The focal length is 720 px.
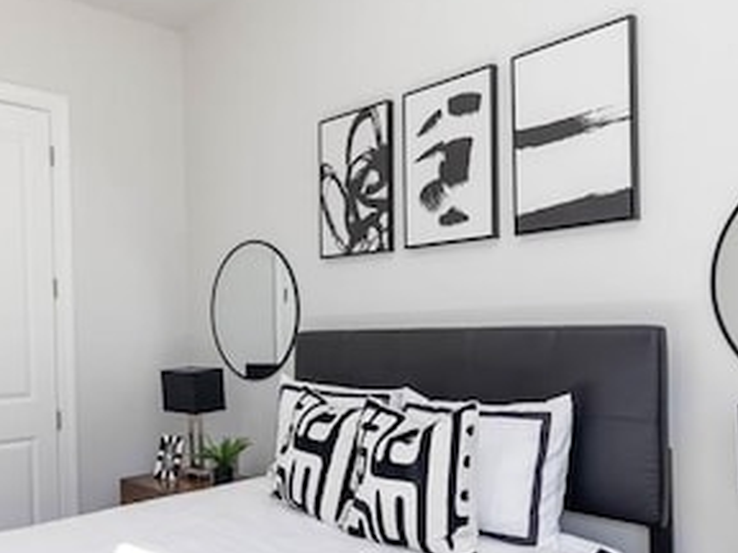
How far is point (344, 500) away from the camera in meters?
2.08

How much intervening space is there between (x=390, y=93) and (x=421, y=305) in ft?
2.78

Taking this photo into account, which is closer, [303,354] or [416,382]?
[416,382]

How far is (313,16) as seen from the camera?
3249mm

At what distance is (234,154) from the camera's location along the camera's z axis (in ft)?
11.9

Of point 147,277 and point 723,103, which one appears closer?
point 723,103

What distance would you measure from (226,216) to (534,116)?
1754 millimetres

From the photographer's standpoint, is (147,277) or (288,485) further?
(147,277)

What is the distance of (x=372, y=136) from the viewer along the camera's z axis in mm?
2934

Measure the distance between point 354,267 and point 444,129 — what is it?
67cm

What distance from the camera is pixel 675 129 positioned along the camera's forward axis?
7.18 feet

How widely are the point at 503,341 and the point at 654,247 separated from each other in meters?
0.51

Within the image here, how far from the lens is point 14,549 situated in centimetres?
182

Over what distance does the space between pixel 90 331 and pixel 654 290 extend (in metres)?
2.59

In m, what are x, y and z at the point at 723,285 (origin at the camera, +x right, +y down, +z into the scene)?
(0.94, 0.04, 2.05)

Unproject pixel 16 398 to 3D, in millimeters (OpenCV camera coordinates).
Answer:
(-1666, 577, 3203)

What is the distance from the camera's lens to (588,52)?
2.35 meters

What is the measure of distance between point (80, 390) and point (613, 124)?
2.65 m

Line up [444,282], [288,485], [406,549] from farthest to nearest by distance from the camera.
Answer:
[444,282], [288,485], [406,549]

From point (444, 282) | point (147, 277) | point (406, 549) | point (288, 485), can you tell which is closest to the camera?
point (406, 549)

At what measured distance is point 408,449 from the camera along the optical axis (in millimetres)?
1994

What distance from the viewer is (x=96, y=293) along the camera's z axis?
3533 mm

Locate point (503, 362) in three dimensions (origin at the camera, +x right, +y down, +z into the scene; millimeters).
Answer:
(415, 283, 2330)
